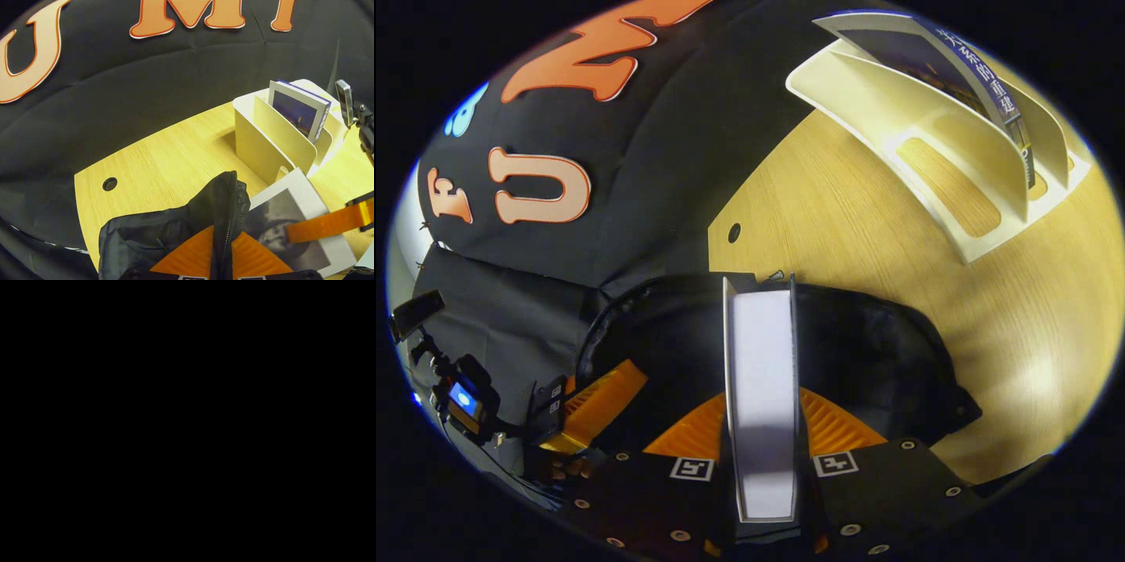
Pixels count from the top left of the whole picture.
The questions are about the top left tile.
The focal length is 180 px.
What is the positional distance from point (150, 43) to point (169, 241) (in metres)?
0.545

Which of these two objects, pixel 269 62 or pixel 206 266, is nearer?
pixel 206 266

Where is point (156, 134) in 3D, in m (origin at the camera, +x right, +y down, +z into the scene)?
(-0.117, -0.023, 0.667)

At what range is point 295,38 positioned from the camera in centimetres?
55.7

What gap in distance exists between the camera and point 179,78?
1.794ft

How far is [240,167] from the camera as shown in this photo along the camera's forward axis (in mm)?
490

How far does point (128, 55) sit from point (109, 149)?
0.371 m

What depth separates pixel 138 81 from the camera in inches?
19.10

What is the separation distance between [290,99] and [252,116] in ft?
0.447

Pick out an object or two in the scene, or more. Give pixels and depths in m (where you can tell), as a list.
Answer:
- black schoolbag [152, 233]: 0.328 m
- wooden table [174, 161]: 0.552 m
- dark portrait cover [307, 200]
- cream bookshelf [268, 145]: 0.355 m

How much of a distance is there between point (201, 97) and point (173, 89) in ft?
0.429

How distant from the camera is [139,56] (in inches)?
16.82

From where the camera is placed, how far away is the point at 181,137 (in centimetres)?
63.2

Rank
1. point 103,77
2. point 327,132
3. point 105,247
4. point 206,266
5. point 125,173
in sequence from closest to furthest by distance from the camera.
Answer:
point 206,266
point 105,247
point 327,132
point 103,77
point 125,173

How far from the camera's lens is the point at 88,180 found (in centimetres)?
54.8

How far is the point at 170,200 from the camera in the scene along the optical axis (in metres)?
0.444

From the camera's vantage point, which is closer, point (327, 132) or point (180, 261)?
point (180, 261)

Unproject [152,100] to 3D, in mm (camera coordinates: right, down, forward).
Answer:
(-117, -148, 559)
